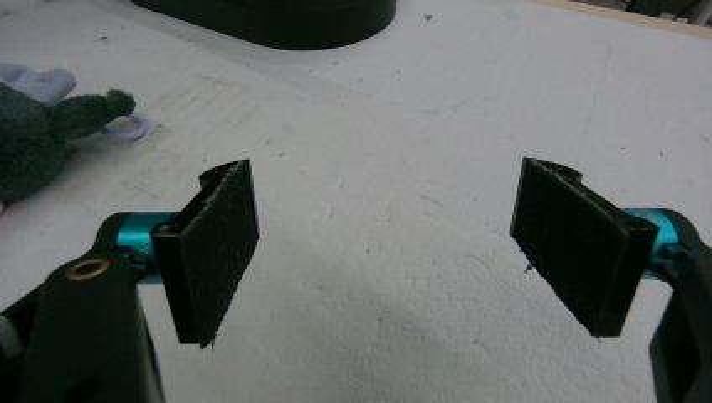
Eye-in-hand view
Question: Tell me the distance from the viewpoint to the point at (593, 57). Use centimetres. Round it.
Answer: 27

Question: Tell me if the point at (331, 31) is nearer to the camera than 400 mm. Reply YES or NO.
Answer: YES

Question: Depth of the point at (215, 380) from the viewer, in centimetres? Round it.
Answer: 13

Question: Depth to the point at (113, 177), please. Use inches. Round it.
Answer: 8

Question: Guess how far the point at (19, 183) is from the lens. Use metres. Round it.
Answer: 0.18

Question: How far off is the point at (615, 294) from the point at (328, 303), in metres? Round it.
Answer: 0.10

